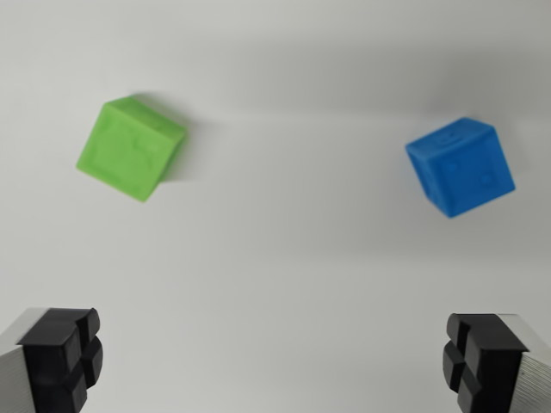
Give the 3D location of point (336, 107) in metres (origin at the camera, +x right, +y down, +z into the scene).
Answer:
(0.045, -0.084, 0.365)

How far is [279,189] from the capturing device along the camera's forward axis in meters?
0.385

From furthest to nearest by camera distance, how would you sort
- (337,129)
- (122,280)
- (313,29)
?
(122,280), (337,129), (313,29)

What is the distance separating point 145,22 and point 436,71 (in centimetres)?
23.5

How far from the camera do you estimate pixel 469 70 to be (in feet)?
1.172

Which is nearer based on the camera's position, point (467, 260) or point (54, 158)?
point (54, 158)

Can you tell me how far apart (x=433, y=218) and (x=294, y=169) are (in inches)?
5.30

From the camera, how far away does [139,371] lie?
1.440ft

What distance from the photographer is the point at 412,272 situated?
413 mm

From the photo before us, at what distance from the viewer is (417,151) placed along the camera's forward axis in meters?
0.351

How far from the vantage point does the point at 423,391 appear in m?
0.455

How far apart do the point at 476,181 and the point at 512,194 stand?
0.080 metres

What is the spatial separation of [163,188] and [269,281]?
5.16 inches

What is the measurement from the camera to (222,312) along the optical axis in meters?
0.422

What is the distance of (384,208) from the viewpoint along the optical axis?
0.393 m

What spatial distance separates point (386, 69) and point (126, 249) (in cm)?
27.6

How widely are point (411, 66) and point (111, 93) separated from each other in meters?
0.245

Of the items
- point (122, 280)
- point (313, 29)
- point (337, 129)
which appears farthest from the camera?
point (122, 280)

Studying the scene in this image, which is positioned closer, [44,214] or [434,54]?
[434,54]

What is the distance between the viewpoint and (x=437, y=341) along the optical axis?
0.436 m

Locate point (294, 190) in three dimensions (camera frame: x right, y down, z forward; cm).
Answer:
(1.1, -1.5, 38.6)

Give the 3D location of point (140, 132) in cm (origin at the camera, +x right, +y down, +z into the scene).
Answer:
(-10.2, -5.4, 31.6)
